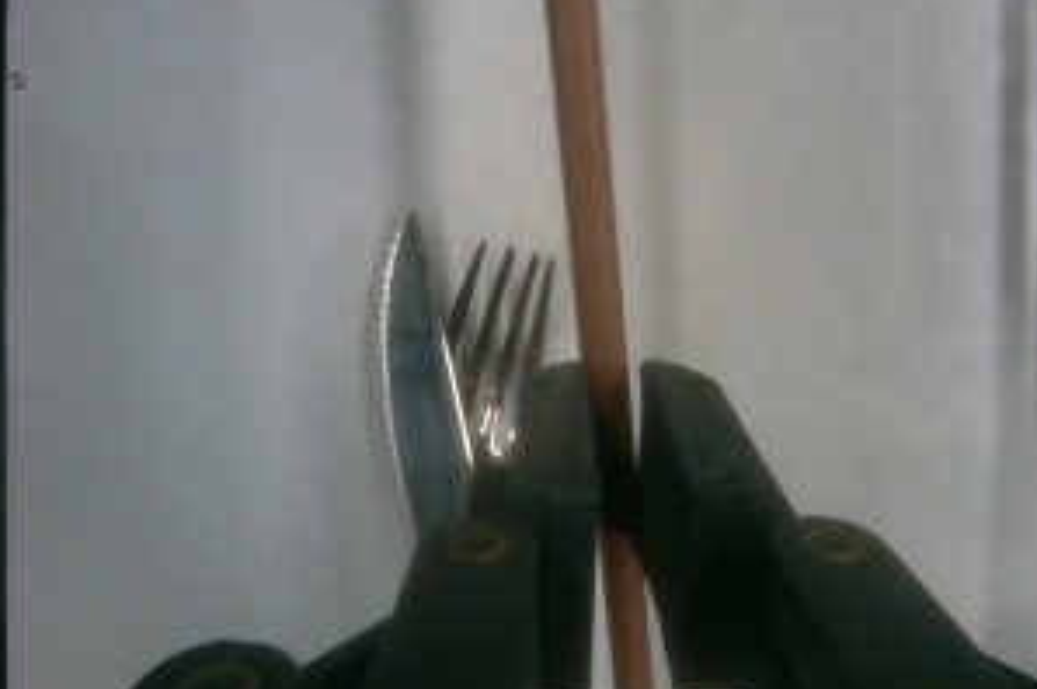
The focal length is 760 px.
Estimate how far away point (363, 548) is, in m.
0.156
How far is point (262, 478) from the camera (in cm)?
15.2
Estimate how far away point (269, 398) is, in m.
0.152
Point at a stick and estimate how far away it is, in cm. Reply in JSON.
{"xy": [610, 363], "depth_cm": 9.0}
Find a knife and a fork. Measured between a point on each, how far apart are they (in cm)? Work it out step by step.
Knife: at (419, 391), depth ≈ 14.7 cm
Fork: at (499, 363), depth ≈ 16.1 cm
Difference across the image ≈ 1.6 cm
Depth difference = 16.1 - 14.7 = 1.4 cm
Straight-line distance = √(difference across the image² + depth difference²) = √(1.6² + 1.4²) = 2.1 cm
